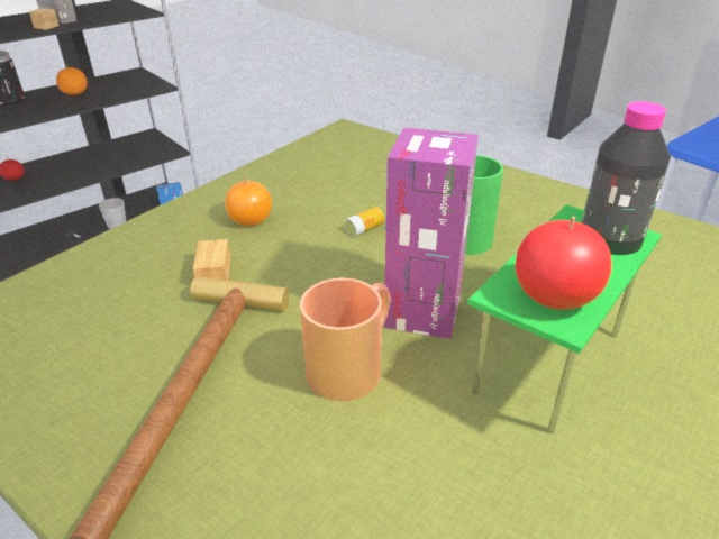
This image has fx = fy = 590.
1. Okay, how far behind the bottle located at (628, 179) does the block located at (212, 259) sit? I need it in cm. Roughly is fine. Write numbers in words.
twenty-one centimetres
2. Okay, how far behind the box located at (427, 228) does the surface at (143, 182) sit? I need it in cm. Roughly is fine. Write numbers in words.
one hundred ninety-three centimetres
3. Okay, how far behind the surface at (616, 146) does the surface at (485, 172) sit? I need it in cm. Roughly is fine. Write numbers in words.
twenty-six centimetres
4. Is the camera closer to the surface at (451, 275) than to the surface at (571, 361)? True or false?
false
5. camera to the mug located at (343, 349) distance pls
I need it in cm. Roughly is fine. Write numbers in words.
fifty-three centimetres
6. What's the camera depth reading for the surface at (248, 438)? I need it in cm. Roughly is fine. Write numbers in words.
fifty-three centimetres
